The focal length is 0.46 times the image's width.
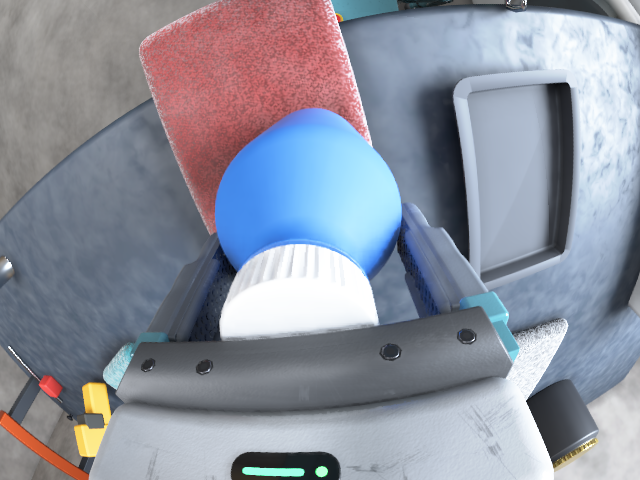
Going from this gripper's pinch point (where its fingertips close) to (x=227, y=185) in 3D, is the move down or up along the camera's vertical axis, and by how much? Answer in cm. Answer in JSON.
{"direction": "up", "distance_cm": 2.3}

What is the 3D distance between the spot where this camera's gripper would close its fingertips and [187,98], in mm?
228

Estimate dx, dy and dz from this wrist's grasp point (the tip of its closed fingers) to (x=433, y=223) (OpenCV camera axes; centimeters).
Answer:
(15.8, -2.3, 22.4)

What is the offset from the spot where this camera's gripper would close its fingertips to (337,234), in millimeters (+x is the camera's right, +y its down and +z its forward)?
(9, -2, -62)

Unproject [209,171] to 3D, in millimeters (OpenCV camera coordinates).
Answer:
(-122, -75, 300)

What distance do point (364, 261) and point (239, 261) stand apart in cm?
4.6

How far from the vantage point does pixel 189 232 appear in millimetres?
381

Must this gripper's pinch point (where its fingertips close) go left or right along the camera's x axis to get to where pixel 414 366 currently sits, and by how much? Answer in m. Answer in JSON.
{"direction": "right", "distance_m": 0.023}

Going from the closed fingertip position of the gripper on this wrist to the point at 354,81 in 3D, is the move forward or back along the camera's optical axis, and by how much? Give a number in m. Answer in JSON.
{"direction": "forward", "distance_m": 0.114}

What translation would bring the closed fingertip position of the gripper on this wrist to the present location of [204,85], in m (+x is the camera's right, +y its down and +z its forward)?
(-0.115, -0.159, 0.102)

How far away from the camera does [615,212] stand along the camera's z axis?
14.30 inches

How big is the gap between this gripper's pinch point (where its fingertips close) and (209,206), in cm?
21.2

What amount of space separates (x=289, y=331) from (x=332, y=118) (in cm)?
13.4

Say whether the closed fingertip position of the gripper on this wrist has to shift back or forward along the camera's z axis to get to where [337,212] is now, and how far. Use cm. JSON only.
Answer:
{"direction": "back", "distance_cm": 5.8}

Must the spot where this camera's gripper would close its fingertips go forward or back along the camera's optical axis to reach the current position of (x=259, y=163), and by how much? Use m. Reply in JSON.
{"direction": "back", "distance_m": 0.047}

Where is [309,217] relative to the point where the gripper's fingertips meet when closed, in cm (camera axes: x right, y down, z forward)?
(0.0, -0.7, -6.2)

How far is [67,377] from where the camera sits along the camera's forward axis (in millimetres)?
627

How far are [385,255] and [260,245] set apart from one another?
2.25 inches

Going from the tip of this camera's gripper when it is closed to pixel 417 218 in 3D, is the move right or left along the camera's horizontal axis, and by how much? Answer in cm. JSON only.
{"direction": "right", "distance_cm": 4.7}

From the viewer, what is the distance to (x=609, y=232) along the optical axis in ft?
1.262
